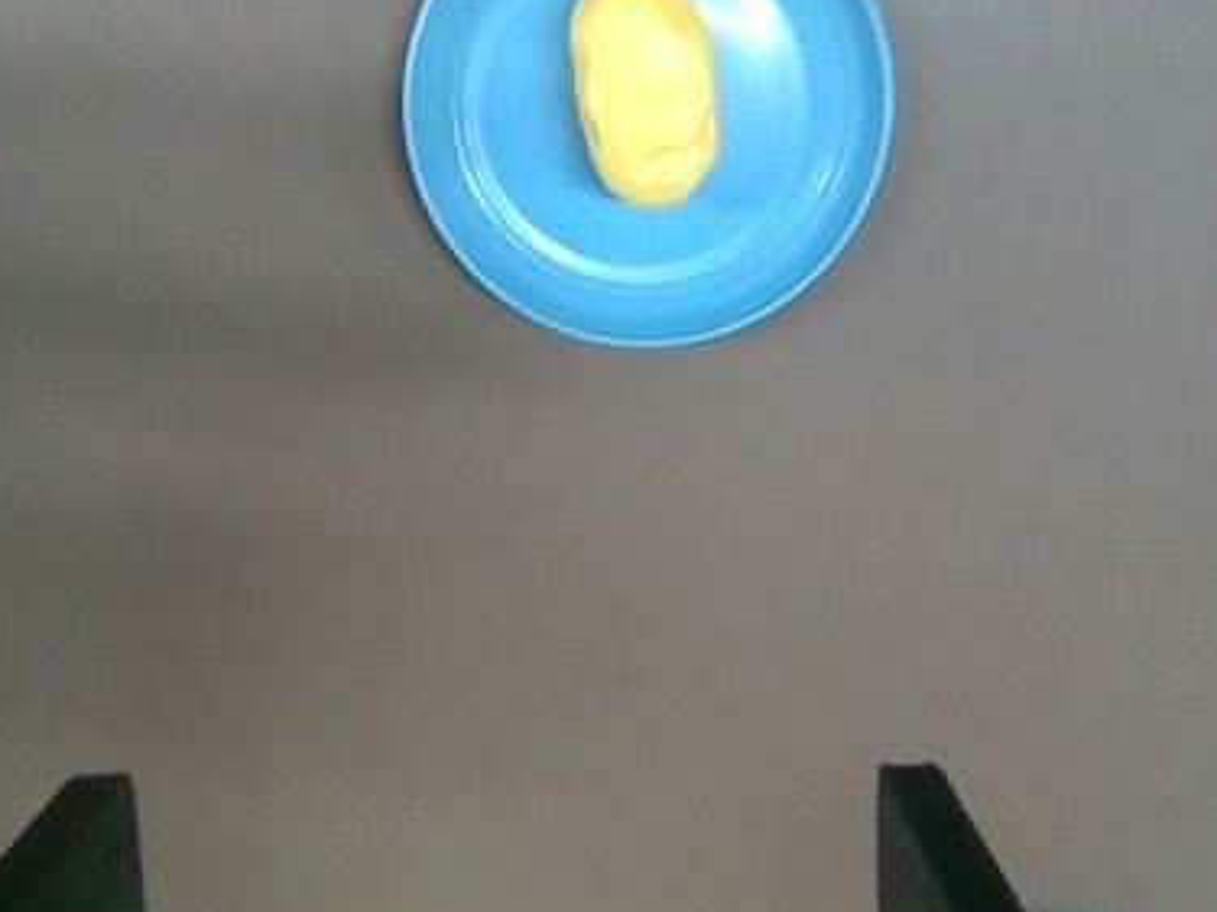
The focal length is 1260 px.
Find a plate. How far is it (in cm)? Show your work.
Position in the image: (608, 271)
Edge pixels: (404, 98), (890, 98)
Size in pixels = 890 − 404 = 486 px
Physical size ≈ 19.7 cm
Depth = focal length × physical size ÷ size in pixels = 1260 × 19.7 ÷ 486 = 51.1 cm
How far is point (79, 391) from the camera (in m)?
0.57
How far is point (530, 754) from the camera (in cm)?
61.3
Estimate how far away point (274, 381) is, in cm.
56.4
